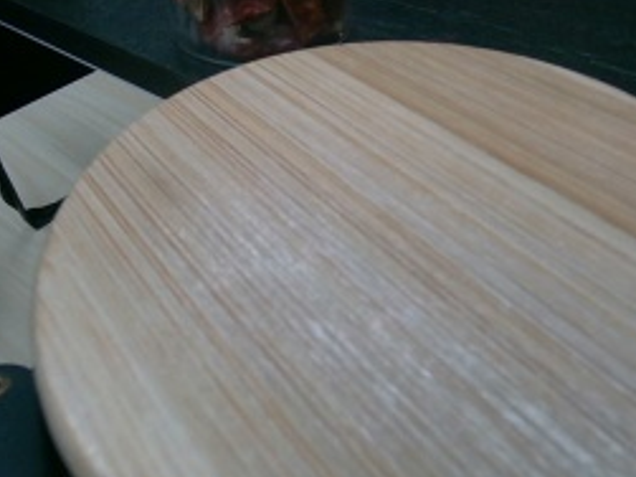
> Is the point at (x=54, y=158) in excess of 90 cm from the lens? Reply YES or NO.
NO.
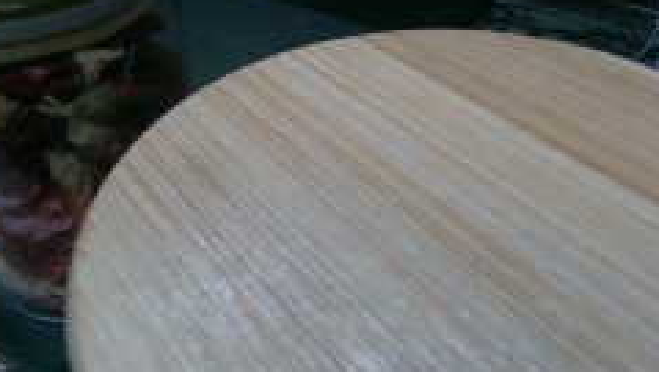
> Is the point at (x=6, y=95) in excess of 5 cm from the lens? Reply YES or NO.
YES.
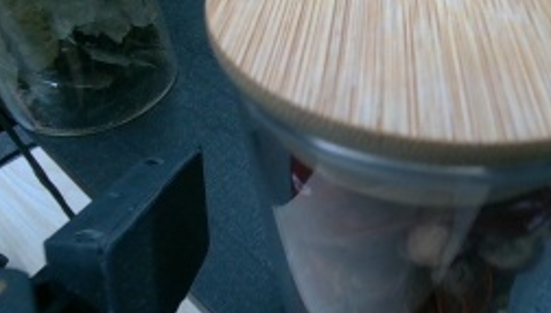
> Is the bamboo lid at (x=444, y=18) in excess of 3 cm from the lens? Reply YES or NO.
YES.
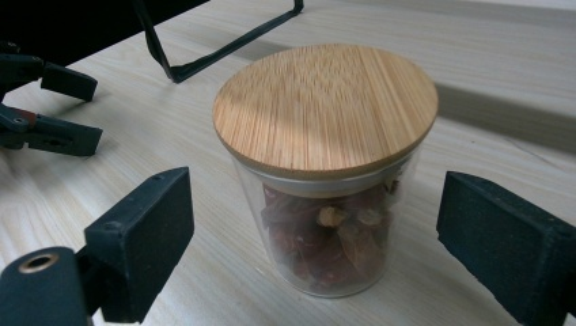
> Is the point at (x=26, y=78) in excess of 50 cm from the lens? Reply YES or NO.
NO.
